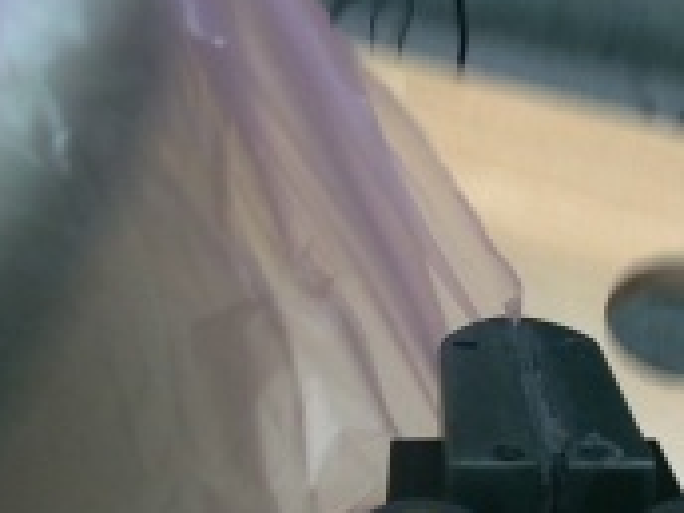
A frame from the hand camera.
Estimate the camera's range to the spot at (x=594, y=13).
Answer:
Approximately 145.0 cm
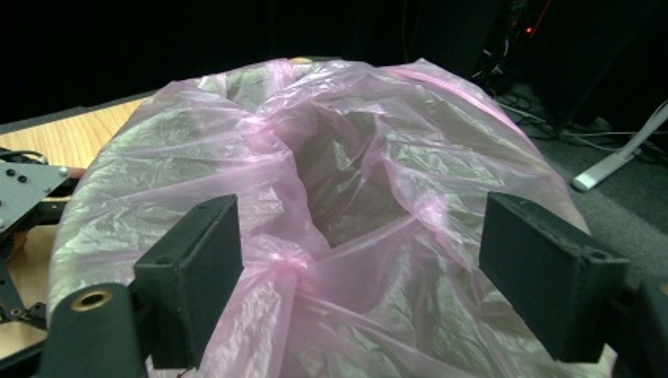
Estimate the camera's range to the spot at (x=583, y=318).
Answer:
Approximately 6.5 cm
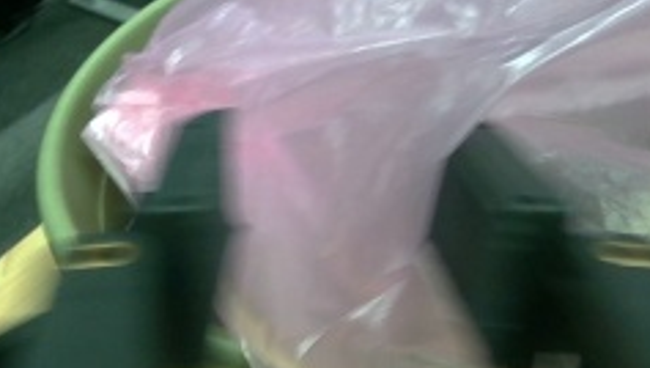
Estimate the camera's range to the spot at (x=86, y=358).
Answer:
Approximately 5.8 cm
